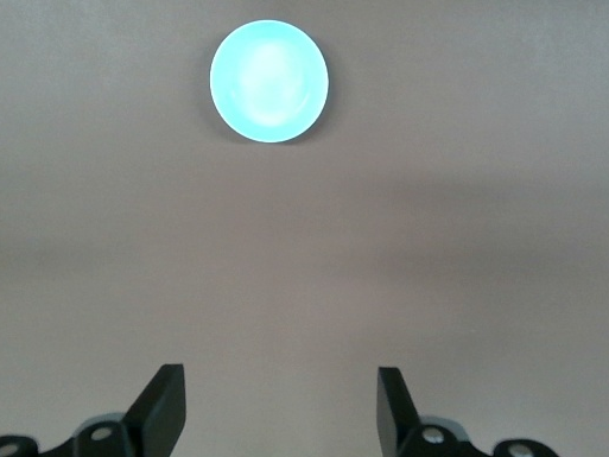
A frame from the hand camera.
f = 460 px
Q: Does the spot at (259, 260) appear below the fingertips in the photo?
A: No.
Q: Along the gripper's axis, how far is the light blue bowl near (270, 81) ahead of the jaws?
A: Close to 14.3 in.
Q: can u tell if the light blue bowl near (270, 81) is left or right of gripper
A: Left!
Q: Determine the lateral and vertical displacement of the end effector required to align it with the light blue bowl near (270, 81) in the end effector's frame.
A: It's 1.3 in left and 6.8 in up.
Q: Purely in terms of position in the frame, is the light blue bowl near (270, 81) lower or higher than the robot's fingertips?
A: In the frame, the light blue bowl near (270, 81) appears higher than the robot's fingertips.
